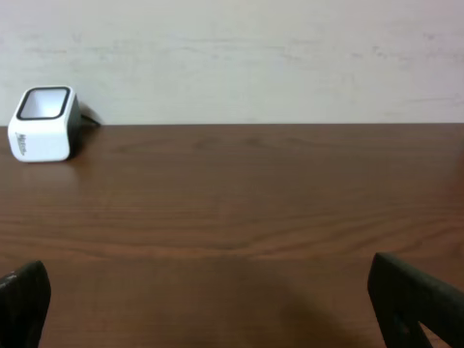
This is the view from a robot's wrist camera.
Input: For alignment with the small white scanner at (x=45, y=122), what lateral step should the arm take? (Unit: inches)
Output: From here, 9 in to the left.
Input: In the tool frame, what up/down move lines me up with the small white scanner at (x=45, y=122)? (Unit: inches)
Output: Move 2 in down.
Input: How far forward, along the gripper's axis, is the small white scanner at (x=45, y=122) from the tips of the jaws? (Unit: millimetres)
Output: 378 mm forward.
